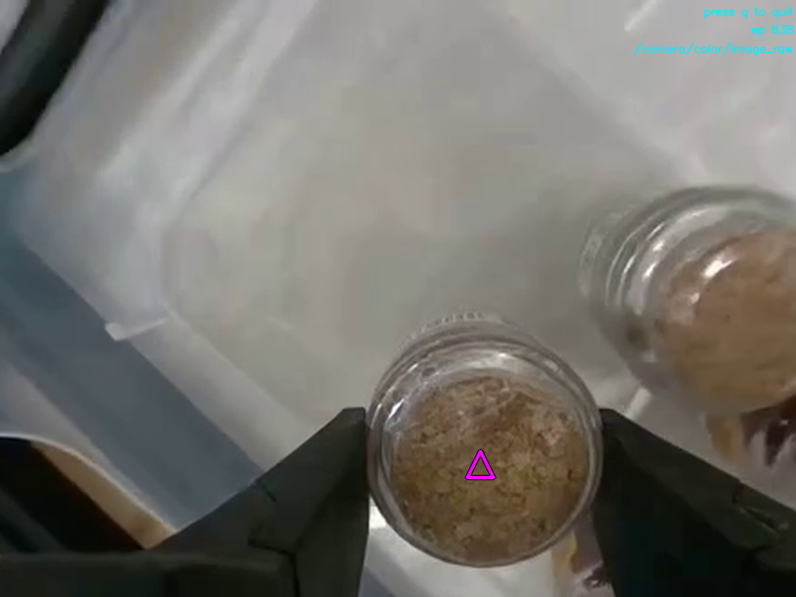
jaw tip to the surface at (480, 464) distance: 2.1cm.
